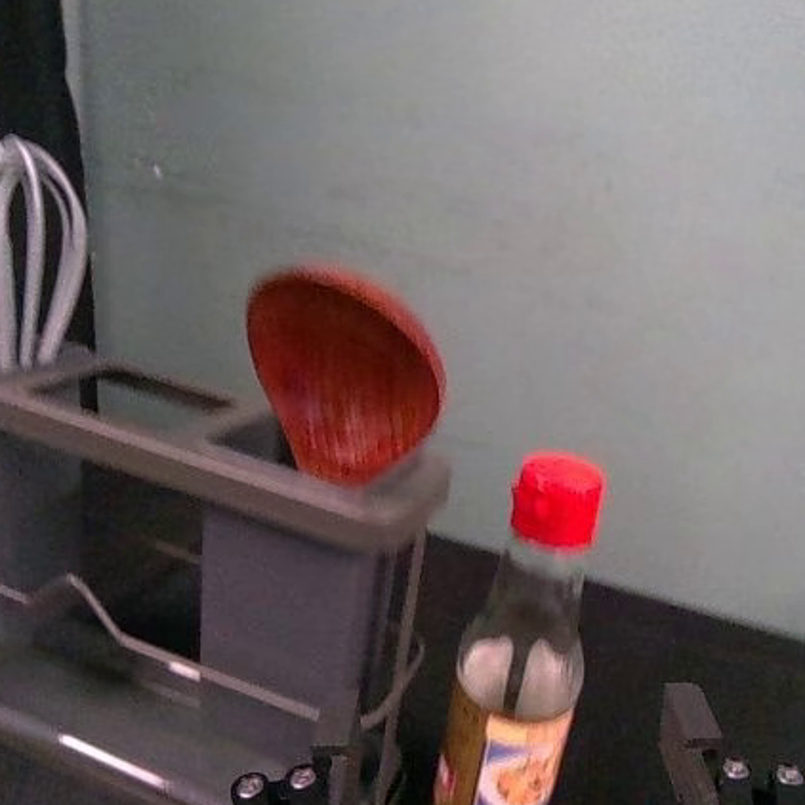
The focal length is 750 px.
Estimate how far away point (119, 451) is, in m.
0.245
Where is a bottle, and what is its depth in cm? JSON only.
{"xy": [510, 741], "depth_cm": 26.3}
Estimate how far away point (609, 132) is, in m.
0.699
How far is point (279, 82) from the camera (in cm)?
77.0
